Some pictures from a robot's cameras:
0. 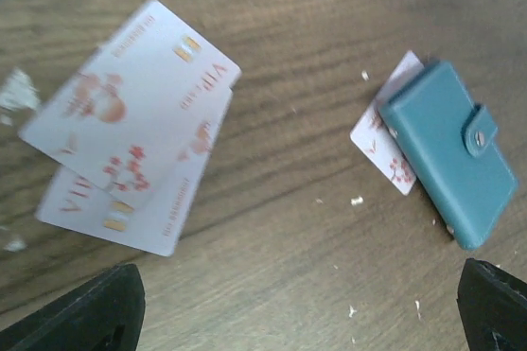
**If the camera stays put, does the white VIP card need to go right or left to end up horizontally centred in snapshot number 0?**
right

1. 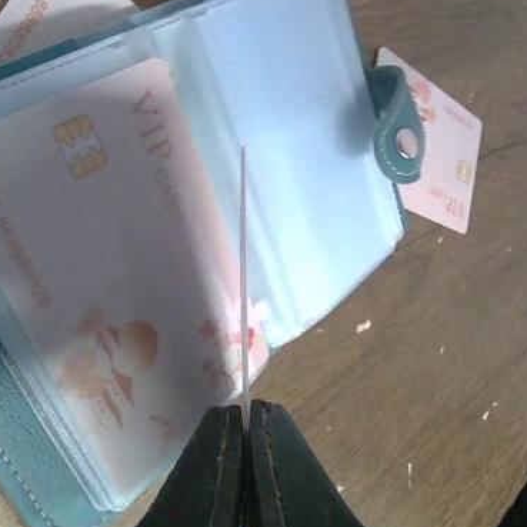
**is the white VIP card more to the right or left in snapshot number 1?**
left

